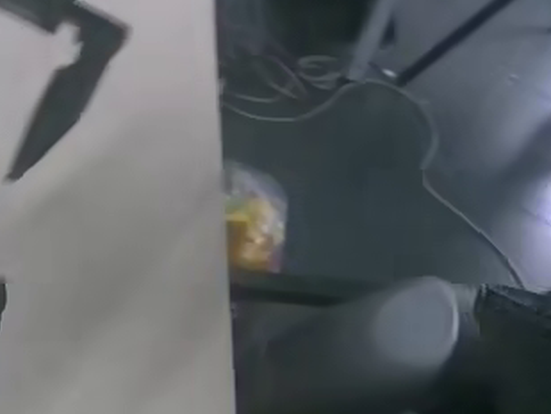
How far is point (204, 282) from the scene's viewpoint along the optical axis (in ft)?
1.257

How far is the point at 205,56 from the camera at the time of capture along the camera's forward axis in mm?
511

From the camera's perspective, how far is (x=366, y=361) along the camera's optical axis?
48.2 centimetres

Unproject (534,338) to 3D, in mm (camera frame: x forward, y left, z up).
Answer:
(88, -31, -16)

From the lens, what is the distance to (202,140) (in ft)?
1.499

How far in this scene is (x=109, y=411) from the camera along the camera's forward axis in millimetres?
317

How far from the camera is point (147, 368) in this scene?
33.7 cm

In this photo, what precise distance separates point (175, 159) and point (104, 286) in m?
0.108

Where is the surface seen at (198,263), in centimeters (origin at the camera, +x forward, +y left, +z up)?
(39.1, 4.3, -3.1)

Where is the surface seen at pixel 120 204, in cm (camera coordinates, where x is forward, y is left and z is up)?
(40.3, 9.0, 0.2)

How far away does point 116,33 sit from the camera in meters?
0.298

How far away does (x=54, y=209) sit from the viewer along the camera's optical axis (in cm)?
38.7

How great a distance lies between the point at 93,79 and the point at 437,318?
277mm

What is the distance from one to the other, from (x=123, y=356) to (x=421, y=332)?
212 millimetres

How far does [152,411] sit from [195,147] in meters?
0.186

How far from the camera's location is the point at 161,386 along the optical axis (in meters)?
0.333
